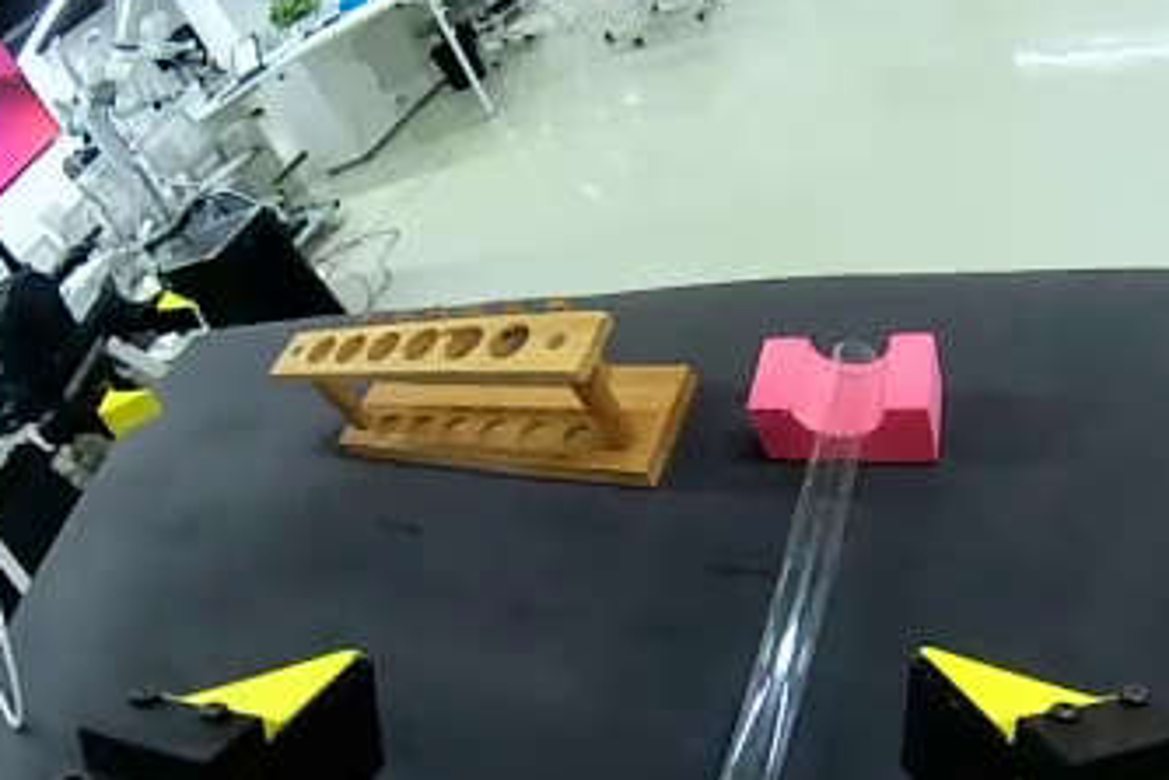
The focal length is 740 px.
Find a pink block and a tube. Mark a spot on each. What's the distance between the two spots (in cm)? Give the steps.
Pink block: at (894, 414), depth ~ 28.9 cm
Tube: at (754, 760), depth ~ 24.9 cm
Gap in the image plane ~ 14.1 cm
Depth gap = 28.9 - 24.9 = 4.0 cm
Distance = sqrt(gap in the image plane**2 + depth gap**2) = sqrt(14.1**2 + 4.0**2) = 14.7 cm
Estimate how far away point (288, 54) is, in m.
3.205
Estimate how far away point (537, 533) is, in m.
0.363
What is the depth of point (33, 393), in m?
0.376
